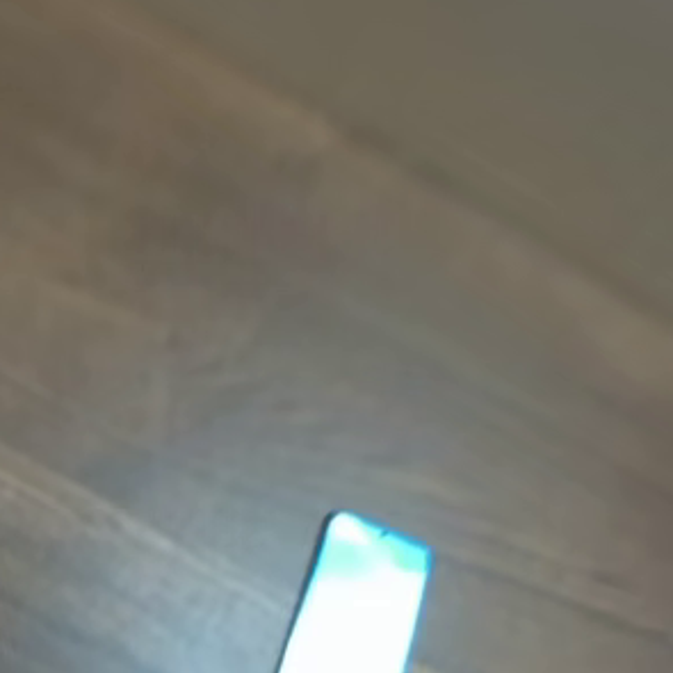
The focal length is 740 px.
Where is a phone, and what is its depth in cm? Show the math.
Location: (350, 644)
Edges: (292, 624), (407, 661)
Apparent size = √((407 - 292)² + (661 - 624)²) = 121 px
Actual size ≈ 7.8 cm
Depth = focal length · actual size / apparent size = 740 · 7.8 / 121 = 47.7 cm
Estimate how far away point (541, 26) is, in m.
0.507
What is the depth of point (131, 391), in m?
0.493
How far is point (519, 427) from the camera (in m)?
0.569
